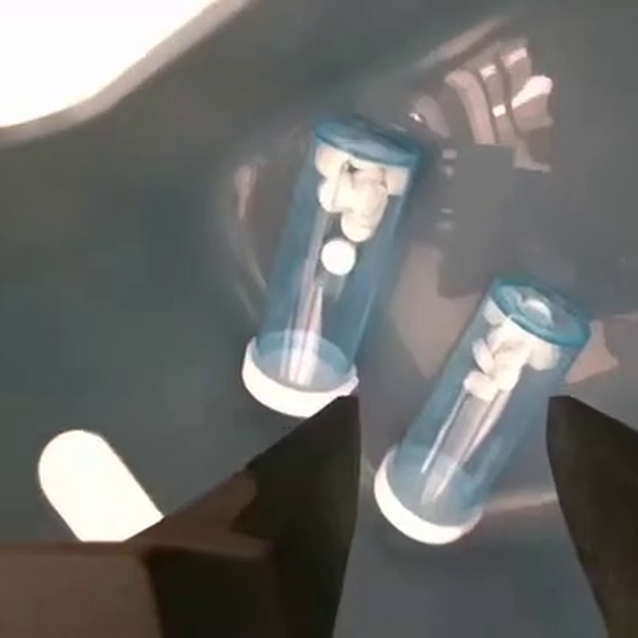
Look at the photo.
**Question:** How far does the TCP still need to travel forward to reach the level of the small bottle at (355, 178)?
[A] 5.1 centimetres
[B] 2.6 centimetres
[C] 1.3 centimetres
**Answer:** B

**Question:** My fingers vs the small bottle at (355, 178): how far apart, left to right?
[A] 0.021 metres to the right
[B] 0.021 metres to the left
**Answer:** B

